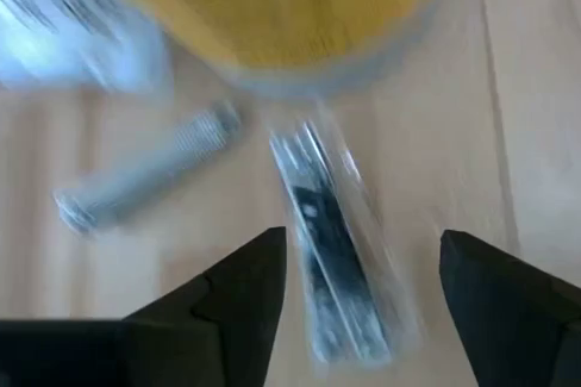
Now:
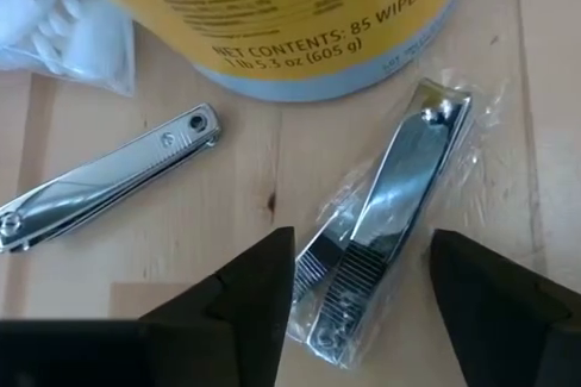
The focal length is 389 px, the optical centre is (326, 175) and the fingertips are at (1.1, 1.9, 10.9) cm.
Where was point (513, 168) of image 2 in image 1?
[484, 153]
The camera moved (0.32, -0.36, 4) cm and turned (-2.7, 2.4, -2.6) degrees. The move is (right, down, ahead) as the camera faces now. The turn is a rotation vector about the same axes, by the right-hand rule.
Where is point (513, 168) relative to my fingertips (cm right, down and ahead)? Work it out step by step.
Match in image 1: (484, 153)
Lens distortion: small
Corrected for the turn = (484, 153) rotated by (2.7, -2.4, 2.6) degrees = (467, 142)
Shift in x = 467 - 513 = -46 px
Pixels from centre = 467 - 326 = 141 px
Depth = (focal length · move right - pixels from centre · move ahead) / shift = (389 · 0.32 - 141 · 4) / (-46) = (124.48 - 564) / (-46) = -439.52 / (-46) = 9.6 cm
Right of the camera = (x - centre x) · depth / focal length = (513 - 326) · 9.6 / 389 = 4.6 cm
Down from the camera = (y - centre y) · depth / focal length = (168 - 175) · 9.6 / 389 = -0.2 cm
Offset = (right, down, depth) - fingertips = (4.6, -0.2, 9.6) - (1.1, 1.9, 10.9) = (3.5, -2.1, -1.3) cm
Between the fingers? no
